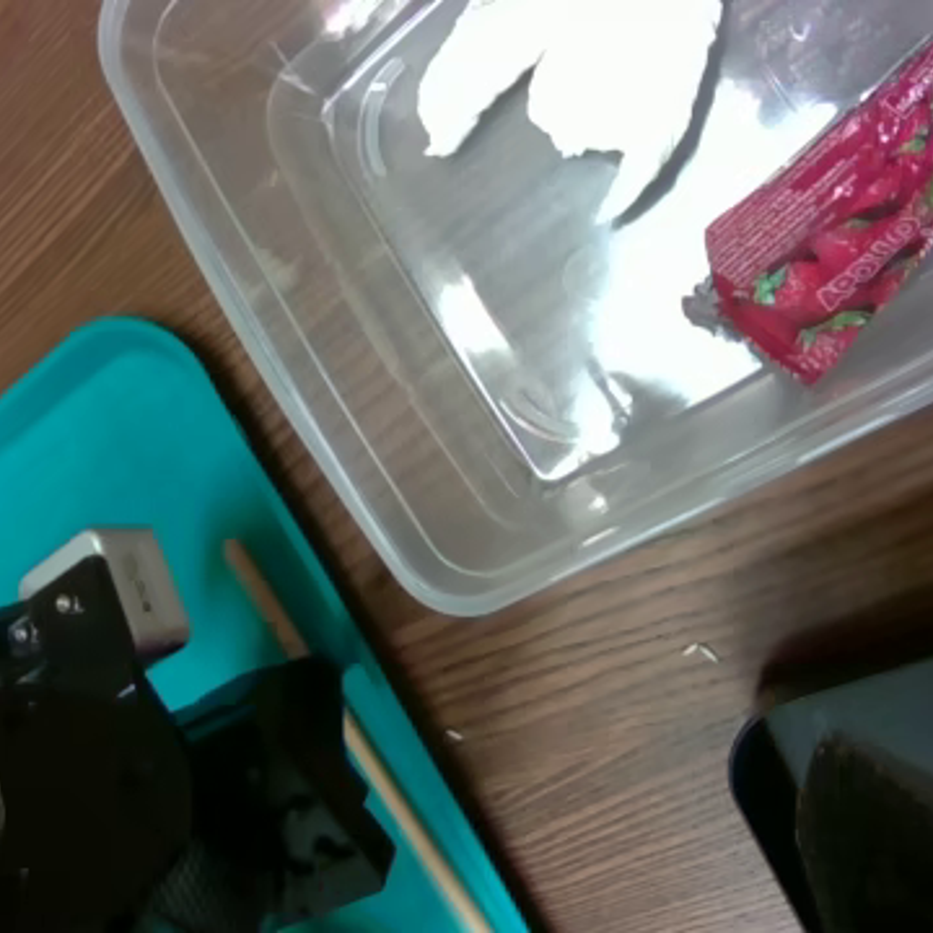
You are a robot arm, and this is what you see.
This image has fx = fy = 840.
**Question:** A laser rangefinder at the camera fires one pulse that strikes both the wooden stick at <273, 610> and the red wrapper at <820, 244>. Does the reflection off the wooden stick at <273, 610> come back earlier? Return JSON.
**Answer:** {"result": "no"}

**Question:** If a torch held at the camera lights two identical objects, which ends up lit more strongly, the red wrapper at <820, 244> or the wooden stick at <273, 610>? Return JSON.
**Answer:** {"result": "the red wrapper"}

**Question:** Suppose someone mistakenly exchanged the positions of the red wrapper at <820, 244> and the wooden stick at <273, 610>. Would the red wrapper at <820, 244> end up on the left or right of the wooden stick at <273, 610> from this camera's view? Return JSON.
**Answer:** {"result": "left"}

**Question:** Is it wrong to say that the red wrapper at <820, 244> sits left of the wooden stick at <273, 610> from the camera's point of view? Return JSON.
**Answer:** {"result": "yes"}

